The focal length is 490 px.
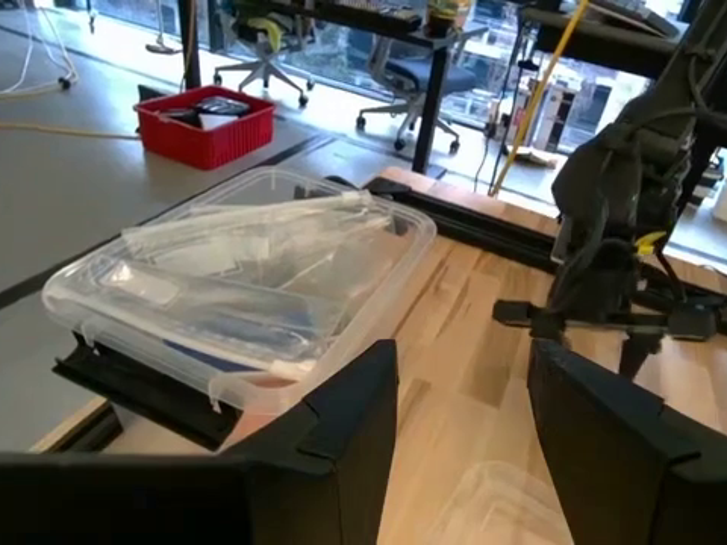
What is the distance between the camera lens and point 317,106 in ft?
11.200

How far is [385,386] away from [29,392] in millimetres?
1631

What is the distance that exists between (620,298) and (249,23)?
3.356m

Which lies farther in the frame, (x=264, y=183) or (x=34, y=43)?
(x=34, y=43)

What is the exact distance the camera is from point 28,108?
2.932 meters

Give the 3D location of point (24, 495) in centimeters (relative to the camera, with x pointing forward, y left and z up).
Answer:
(3.8, 2.5, -1.6)

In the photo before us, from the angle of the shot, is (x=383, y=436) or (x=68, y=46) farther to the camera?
(x=68, y=46)

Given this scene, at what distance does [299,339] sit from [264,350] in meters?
0.022

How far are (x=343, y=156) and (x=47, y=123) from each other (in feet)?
5.243

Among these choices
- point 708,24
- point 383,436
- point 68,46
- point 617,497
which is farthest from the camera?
point 68,46

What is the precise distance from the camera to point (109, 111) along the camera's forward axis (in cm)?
301.6

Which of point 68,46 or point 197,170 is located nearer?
point 197,170

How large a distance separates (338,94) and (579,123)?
66.49 inches

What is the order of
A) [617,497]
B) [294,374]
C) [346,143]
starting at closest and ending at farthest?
[617,497]
[294,374]
[346,143]

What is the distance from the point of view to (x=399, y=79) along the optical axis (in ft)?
9.611

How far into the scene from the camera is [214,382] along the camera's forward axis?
258 millimetres

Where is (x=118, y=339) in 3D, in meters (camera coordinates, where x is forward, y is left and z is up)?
(0.276, 0.132, -0.037)

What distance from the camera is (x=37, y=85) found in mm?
3164

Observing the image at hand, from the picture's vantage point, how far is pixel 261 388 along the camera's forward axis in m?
0.264

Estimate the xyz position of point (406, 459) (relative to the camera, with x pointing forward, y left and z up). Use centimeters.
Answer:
(41.4, -3.7, -15.9)

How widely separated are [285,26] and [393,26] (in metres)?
1.481

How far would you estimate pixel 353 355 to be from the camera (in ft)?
1.015

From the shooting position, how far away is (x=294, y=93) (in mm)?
3562
